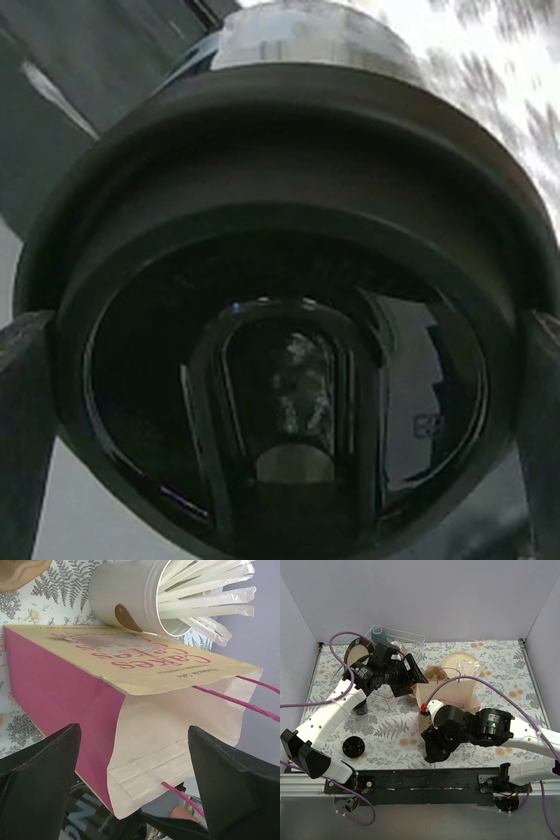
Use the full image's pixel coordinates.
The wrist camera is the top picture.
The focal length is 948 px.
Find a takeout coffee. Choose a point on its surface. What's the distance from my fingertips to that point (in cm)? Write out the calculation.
Where the fingertips would meet: pixel (287, 336), depth ≈ 14.9 cm
Takeout coffee: pixel (296, 178), depth ≈ 12.6 cm
Forward = object depth - fingertip depth = 12.6 - 14.9 = -2.3 cm
Right of the fingertips ≈ 0.1 cm
Down from the fingertips ≈ -2.4 cm
Total distance = sqrt(forward^2 + right^2 + down^2) = sqrt((-2.3)^2 + 0.1^2 + (-2.4)^2) = 3.3 cm
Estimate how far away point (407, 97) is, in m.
0.139
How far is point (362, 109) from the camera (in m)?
0.132
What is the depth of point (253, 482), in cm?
15.0
